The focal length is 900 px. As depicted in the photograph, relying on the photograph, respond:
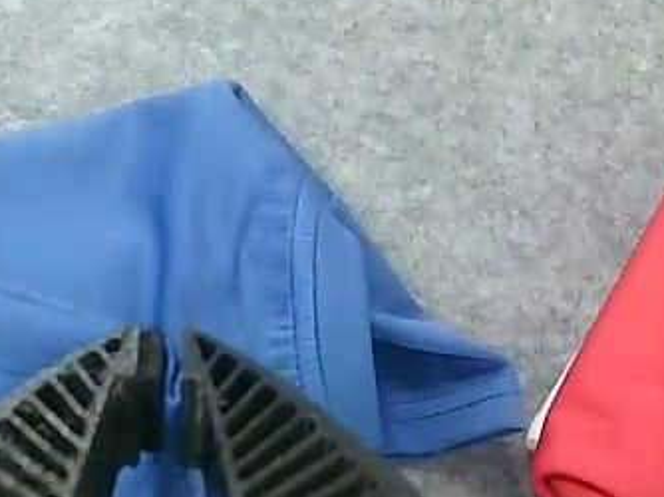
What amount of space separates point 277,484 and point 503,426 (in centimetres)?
18.1

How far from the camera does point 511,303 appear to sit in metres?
0.324

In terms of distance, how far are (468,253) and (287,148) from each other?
77mm

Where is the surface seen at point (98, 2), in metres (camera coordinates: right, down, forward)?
(-0.087, -0.092, 0.329)

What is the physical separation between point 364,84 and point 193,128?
7.9 cm

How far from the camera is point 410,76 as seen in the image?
344 mm

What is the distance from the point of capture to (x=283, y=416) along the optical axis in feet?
0.383

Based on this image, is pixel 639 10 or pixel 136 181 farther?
pixel 639 10

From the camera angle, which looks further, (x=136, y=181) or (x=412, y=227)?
(x=412, y=227)

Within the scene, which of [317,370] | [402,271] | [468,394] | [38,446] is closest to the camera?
[38,446]

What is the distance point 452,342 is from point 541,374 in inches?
1.76

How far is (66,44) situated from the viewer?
321mm

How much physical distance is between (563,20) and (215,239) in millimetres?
176

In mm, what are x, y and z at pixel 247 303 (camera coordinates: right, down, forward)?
(-24, 16, 262)

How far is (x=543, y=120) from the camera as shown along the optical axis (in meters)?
0.348

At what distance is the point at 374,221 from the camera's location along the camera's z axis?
0.323 metres

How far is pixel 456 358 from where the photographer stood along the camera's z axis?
0.293m

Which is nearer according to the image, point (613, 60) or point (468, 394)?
point (468, 394)

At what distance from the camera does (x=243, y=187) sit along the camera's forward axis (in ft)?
0.920

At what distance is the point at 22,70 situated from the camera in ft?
1.033

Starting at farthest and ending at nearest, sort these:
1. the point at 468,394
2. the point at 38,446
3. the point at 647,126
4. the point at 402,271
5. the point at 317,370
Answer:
the point at 647,126 > the point at 402,271 > the point at 468,394 > the point at 317,370 > the point at 38,446

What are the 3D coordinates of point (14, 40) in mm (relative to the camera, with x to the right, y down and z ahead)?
(-116, -76, 318)

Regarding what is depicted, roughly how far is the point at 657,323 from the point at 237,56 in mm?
168
